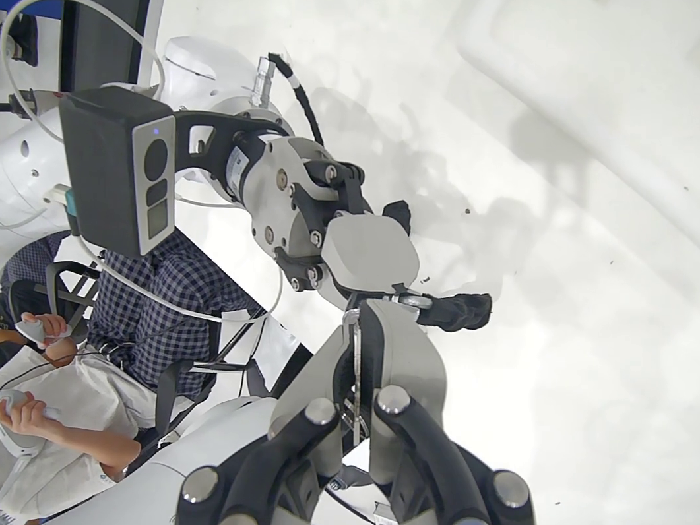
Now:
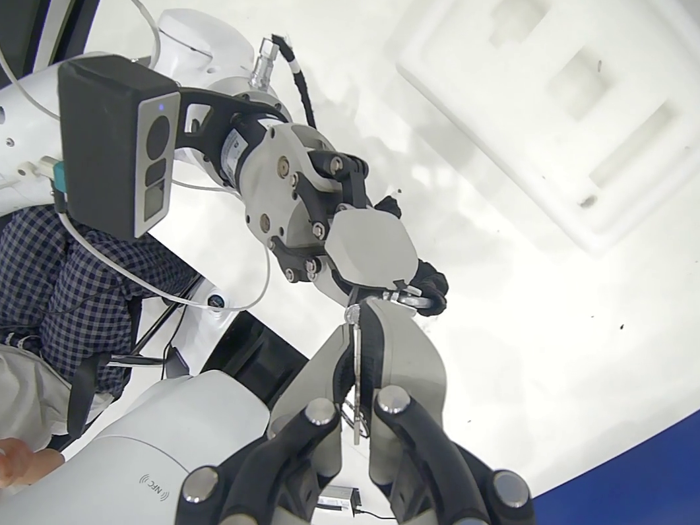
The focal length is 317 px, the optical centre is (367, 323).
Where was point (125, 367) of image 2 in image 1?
[206, 372]
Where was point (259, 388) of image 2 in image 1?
hidden
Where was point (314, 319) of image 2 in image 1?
hidden
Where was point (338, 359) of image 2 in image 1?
on the gripper
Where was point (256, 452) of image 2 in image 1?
on the gripper
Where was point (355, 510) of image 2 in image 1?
out of view
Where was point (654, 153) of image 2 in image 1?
out of view
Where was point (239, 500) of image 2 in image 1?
on the gripper
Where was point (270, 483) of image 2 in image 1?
on the gripper
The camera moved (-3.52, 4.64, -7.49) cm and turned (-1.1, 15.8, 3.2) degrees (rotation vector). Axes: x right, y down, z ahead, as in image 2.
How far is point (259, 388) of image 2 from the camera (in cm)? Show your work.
Same point in image 1: hidden, so can't triangulate
Estimated depth ≈ 96.9 cm
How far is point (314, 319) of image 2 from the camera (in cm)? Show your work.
Same point in image 1: hidden, so can't triangulate
Estimated depth ≈ 49.8 cm
